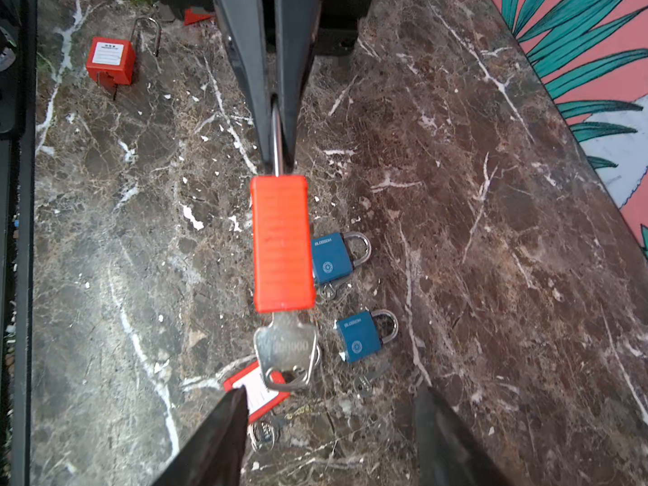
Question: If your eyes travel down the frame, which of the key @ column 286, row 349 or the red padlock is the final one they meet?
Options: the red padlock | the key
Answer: the key

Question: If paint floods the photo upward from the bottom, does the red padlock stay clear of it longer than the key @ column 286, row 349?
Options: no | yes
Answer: yes

